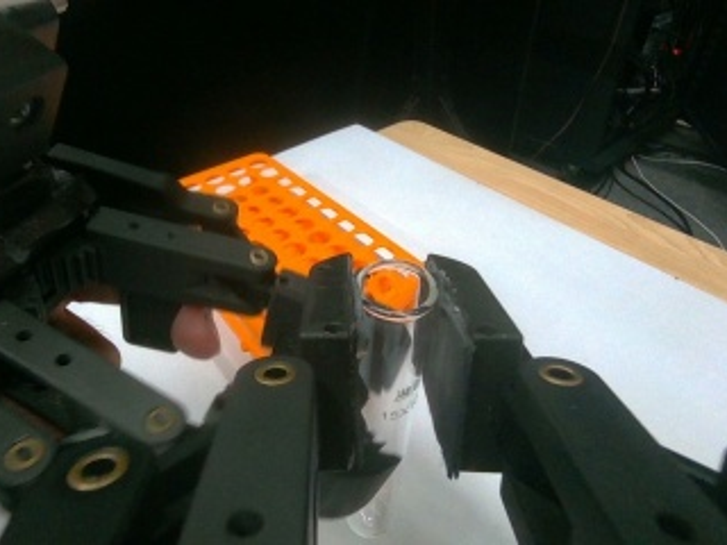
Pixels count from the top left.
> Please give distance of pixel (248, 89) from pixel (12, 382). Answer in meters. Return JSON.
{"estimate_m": 1.210}
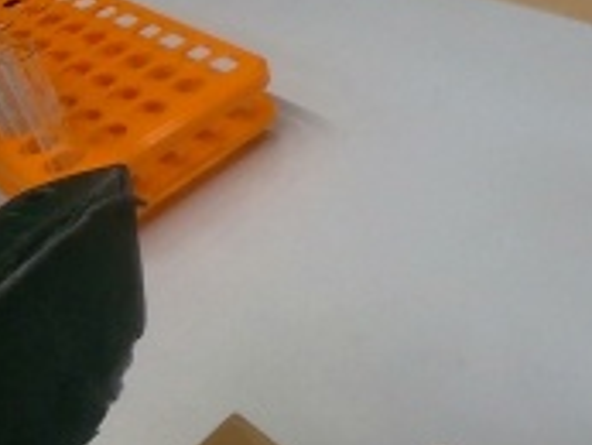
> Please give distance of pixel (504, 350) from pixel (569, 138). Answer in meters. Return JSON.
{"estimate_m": 0.133}
